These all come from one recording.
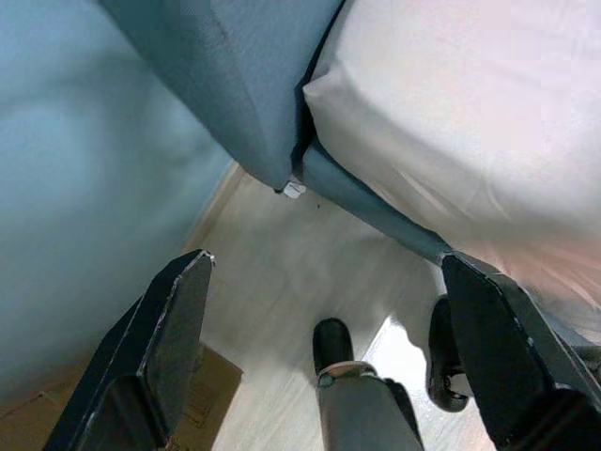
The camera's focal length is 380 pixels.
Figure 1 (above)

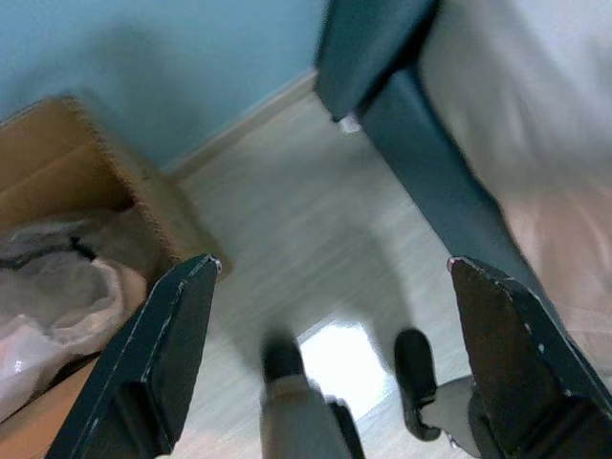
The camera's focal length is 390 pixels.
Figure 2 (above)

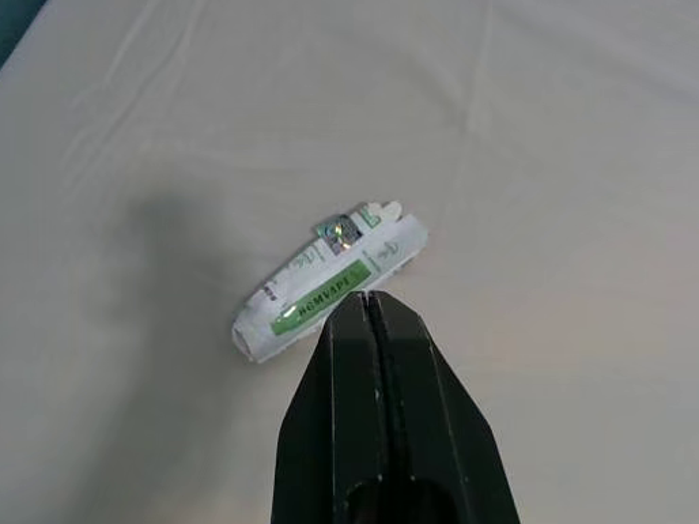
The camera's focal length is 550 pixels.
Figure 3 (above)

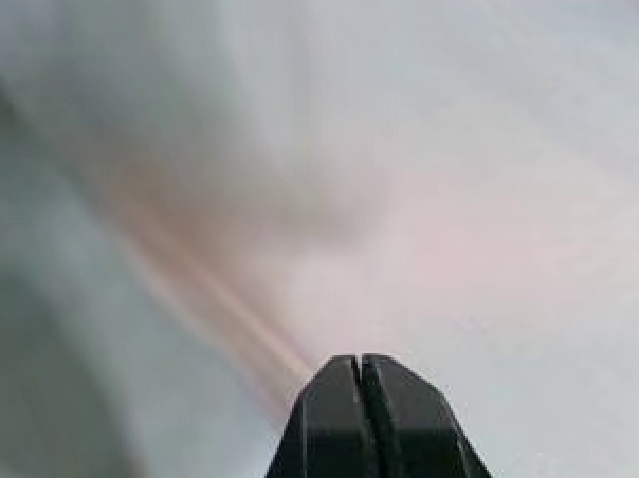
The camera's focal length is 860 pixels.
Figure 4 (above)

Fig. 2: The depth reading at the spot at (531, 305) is 79 mm.
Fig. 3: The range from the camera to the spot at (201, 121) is 385 mm.
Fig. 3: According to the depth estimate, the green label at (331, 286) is 320 mm from the camera.
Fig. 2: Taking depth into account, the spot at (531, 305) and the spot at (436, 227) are 670 mm apart.
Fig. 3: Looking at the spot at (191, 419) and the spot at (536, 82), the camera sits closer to the spot at (191, 419).
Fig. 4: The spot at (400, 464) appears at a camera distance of 79 mm.
